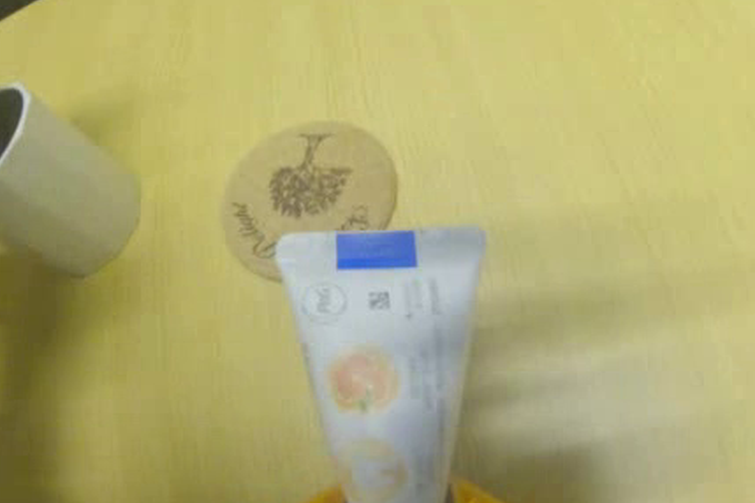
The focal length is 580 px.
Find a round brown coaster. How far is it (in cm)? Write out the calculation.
Position in the image: (312, 180)
Endpoints: (224, 230), (388, 153)
Size in the image = √((388 − 224)² + (230 − 153)²) = 181 px
Physical size ≈ 8.3 cm
Depth = focal length × physical size / size in the image = 580 × 8.3 / 181 = 26.6 cm
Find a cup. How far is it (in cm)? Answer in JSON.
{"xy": [46, 197], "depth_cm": 21.1}
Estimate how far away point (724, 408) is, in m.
0.18
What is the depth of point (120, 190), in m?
0.26
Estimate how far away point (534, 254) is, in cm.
22.2
